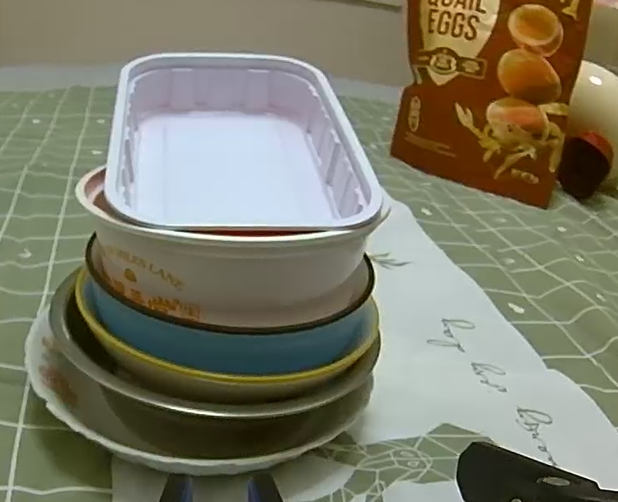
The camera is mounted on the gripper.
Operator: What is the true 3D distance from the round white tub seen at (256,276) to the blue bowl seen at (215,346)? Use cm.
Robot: 3.5
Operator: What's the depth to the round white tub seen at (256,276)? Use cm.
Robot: 24.4
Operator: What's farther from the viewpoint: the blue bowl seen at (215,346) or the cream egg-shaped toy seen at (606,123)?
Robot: cream egg-shaped toy
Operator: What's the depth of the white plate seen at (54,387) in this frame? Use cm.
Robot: 26.7
